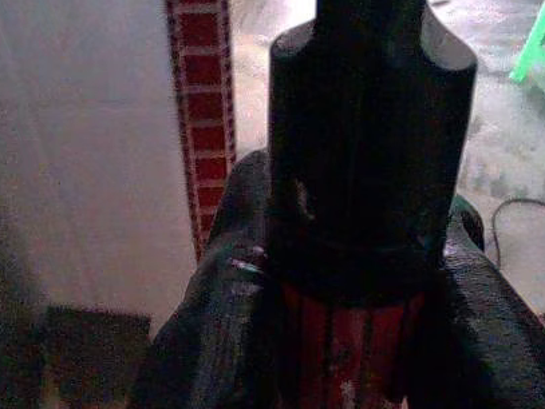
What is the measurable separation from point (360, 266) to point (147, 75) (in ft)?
2.07

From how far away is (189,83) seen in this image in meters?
0.67

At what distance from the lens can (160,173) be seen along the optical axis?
0.76m

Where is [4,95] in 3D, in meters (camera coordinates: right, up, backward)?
(-0.321, 0.131, -0.673)

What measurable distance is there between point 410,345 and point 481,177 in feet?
4.66

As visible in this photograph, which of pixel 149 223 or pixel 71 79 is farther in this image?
pixel 149 223

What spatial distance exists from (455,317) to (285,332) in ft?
0.07

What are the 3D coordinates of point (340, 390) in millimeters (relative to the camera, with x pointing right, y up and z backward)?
(10, -27, -79)

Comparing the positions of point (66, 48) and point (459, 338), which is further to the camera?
point (66, 48)

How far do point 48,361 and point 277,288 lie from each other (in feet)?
3.11

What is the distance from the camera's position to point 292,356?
77 millimetres

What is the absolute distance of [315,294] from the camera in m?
0.07

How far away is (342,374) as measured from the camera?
76 millimetres

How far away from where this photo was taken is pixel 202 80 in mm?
665

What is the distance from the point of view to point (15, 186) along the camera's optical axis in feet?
2.52

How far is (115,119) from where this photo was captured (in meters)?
0.70

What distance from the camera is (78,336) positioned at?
36.89 inches

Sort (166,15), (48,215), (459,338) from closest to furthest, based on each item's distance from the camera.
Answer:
1. (459,338)
2. (166,15)
3. (48,215)

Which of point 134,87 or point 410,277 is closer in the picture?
point 410,277

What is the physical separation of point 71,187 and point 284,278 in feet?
2.47

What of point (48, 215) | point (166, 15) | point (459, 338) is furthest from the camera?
point (48, 215)

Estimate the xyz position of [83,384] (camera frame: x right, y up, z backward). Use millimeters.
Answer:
(-309, -296, -912)

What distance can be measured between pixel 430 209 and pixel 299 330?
25mm
